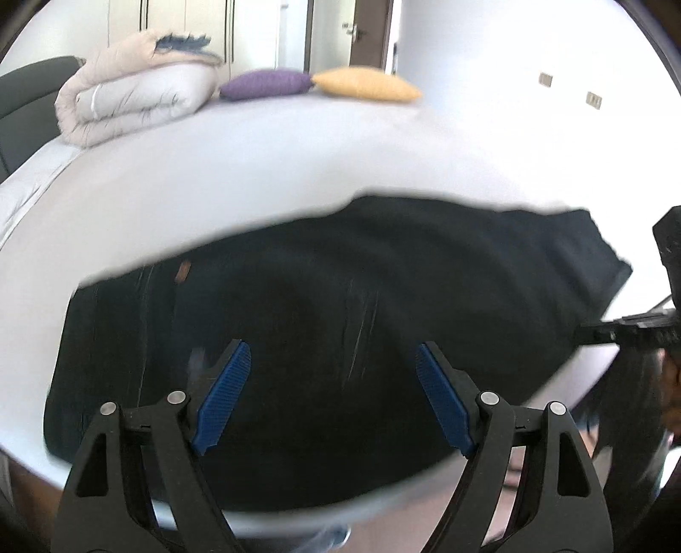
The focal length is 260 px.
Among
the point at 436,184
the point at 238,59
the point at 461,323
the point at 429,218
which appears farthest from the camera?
the point at 238,59

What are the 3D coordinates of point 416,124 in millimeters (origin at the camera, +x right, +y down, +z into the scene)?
(242, -447, 656)

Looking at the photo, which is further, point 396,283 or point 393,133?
point 393,133

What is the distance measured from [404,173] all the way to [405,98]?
0.677m

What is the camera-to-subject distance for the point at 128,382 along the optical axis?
129 mm

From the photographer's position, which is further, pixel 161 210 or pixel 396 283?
pixel 161 210

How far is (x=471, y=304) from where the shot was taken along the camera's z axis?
192mm

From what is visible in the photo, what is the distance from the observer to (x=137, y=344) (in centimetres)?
14.8

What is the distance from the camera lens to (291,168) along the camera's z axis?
43.2cm

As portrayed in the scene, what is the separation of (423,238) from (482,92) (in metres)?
2.106

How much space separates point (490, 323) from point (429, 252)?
3.47 inches

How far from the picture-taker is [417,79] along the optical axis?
85.93 inches

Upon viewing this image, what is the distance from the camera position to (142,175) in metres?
0.414

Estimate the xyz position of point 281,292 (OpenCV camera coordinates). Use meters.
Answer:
(-0.039, 0.012, 0.191)

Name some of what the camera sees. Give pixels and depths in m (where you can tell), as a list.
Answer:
- dark headboard [26,98]
- rolled duvet [132,102]
- yellow cushion [366,84]: 0.803 m
- white bed [298,162]: 0.447 m
- purple cushion [264,84]: 0.834 m

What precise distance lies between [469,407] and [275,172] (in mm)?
442

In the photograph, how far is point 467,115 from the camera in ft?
5.485

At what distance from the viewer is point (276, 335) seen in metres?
0.169
